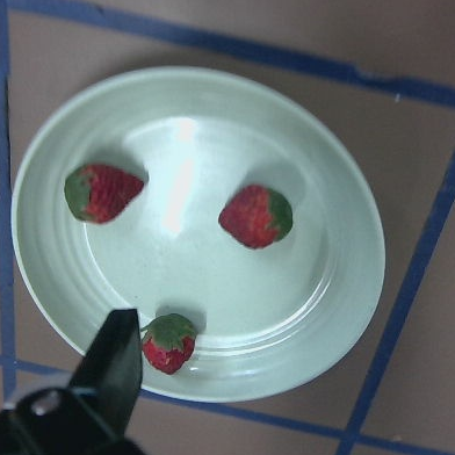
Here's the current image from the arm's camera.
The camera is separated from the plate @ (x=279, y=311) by 317 millimeters.
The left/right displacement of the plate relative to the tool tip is 6 millimeters to the left.
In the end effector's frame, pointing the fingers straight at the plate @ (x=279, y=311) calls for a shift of 6 millimeters to the left and 69 millimeters down.
